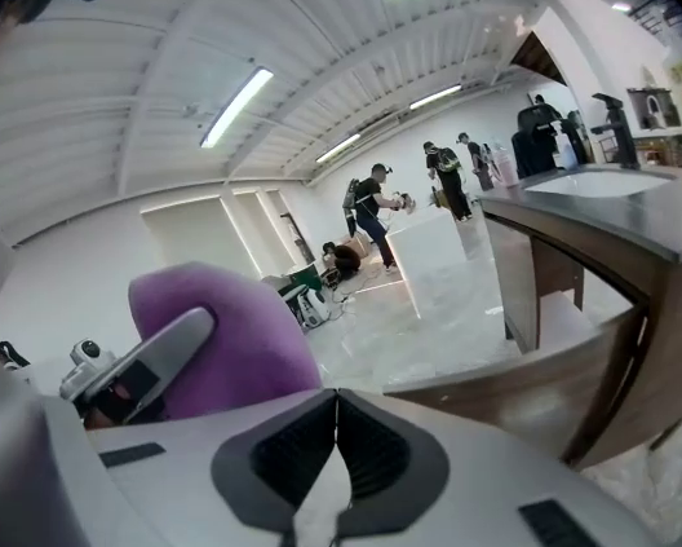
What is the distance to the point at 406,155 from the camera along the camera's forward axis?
14.564ft

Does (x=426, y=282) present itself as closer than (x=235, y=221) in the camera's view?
Yes

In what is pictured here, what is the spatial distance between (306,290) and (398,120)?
4.60 meters

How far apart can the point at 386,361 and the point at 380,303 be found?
90.2 centimetres

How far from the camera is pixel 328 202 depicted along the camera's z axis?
5488mm

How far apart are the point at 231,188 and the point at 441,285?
4005 millimetres

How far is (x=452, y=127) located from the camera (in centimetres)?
378.4

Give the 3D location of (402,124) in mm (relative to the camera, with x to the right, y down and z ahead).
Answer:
(1478, -3626, 4095)

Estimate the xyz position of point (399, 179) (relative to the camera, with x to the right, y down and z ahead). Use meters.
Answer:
(1.495, -2.430, 4.720)

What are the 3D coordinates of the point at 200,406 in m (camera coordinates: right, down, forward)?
(-0.103, 0.095, 0.105)

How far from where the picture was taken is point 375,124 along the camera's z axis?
4.10 meters

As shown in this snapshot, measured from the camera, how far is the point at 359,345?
60.38 inches

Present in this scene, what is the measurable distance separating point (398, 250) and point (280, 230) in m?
3.10

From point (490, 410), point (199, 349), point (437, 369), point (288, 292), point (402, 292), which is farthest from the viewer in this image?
point (288, 292)

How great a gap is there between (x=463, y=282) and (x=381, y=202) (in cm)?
144.2

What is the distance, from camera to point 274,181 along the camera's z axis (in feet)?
15.06

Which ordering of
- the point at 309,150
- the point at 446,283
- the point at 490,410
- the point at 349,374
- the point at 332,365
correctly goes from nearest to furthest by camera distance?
1. the point at 490,410
2. the point at 349,374
3. the point at 332,365
4. the point at 446,283
5. the point at 309,150

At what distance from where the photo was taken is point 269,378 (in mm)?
136

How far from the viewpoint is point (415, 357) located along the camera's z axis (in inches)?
44.35

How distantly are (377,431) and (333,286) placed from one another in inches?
137.12

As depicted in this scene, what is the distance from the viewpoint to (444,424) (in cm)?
7.1

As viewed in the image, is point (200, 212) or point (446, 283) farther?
point (200, 212)

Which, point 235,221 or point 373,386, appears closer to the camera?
point 373,386
